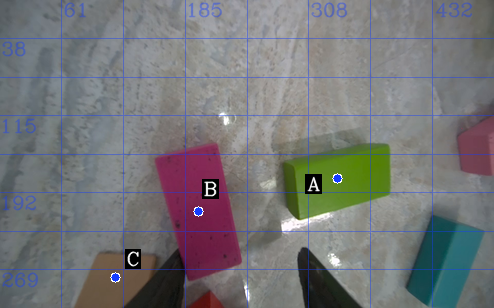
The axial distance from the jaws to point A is 16 mm.
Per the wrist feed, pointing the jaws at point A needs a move up.
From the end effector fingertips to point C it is 65 mm.
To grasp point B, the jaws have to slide left.
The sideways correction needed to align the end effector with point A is 51 mm right.
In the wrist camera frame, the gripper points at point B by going up.
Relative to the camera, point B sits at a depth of 80 mm.
